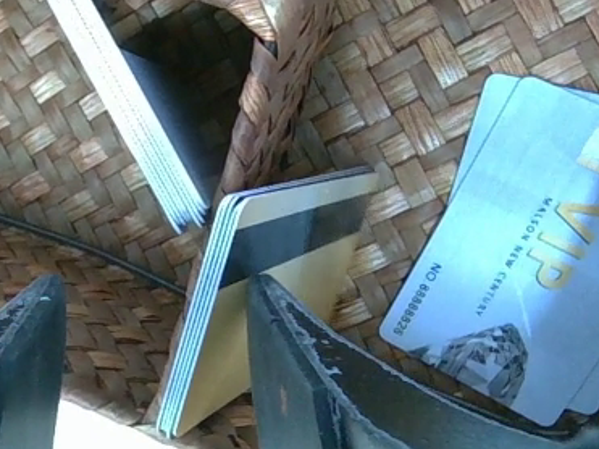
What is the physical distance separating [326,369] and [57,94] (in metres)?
0.16

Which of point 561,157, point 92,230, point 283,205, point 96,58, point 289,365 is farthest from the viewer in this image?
point 92,230

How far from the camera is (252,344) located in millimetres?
132

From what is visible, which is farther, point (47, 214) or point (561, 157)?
point (47, 214)

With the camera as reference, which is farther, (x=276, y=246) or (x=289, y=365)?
(x=276, y=246)

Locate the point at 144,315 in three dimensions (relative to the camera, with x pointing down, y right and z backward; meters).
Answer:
(0.027, -0.047, -0.206)

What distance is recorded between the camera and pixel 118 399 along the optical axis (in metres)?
0.16

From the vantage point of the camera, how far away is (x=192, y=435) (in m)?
0.16

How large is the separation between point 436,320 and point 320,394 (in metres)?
0.14

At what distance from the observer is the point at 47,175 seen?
22.7cm

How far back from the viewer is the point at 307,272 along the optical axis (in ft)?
0.61

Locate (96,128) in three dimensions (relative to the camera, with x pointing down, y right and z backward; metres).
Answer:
(-0.031, -0.067, -0.221)

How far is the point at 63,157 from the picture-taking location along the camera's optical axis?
22.5cm

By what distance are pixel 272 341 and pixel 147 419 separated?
0.06m

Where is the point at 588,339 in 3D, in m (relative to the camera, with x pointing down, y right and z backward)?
(0.032, 0.079, -0.214)

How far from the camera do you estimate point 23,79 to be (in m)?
0.22

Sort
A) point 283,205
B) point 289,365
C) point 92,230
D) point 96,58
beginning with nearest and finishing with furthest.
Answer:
1. point 289,365
2. point 96,58
3. point 283,205
4. point 92,230

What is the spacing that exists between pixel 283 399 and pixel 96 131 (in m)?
0.15

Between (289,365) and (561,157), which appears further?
(561,157)

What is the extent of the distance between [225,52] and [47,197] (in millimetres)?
79

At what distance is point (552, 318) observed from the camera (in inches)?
8.45

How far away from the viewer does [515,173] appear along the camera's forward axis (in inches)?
8.11

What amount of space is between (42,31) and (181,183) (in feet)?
0.38
